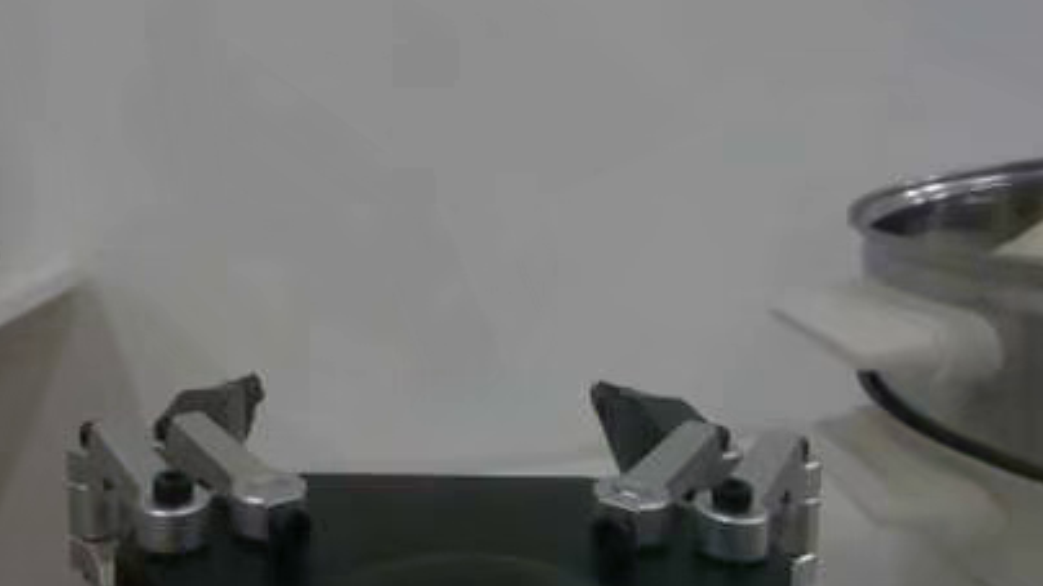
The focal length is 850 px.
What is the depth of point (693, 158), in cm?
64.6
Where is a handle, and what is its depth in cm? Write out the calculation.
Position in the image: (884, 329)
Edge pixels: (782, 302), (1000, 365)
Span in pixels = √((1000 - 782)² + (365 - 302)²) = 227 px
Physical span ≈ 8.3 cm
Depth = focal length × physical span / span in pixels = 850 × 8.3 / 227 = 31.1 cm
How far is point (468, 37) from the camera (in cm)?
64.8
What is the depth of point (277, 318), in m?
0.678
